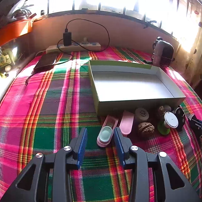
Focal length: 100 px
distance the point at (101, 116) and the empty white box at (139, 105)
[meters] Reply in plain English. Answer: Straight-line distance, the point at (101, 116) to the empty white box at (139, 105): 0.067 m.
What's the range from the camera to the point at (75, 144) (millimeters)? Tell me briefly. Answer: The depth of the point at (75, 144) is 81 mm.
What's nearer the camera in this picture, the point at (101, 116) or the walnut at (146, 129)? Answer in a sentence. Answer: For the point at (101, 116) versus the walnut at (146, 129), closer to the camera is the walnut at (146, 129).
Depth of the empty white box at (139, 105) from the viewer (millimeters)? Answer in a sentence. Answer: The empty white box at (139, 105) has a depth from the camera of 157 mm.
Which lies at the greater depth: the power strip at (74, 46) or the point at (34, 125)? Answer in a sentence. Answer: In terms of distance to the camera, between the power strip at (74, 46) and the point at (34, 125) the larger belongs to the power strip at (74, 46).
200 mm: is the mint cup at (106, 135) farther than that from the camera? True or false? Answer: false
